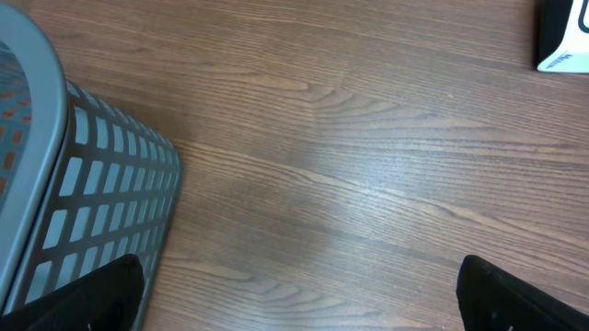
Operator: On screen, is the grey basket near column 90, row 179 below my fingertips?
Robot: no
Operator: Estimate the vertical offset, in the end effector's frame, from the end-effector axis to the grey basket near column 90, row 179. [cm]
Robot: 3 down
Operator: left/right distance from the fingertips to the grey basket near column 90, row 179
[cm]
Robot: 15 to the left
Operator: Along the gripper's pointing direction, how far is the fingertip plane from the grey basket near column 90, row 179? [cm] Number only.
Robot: 12
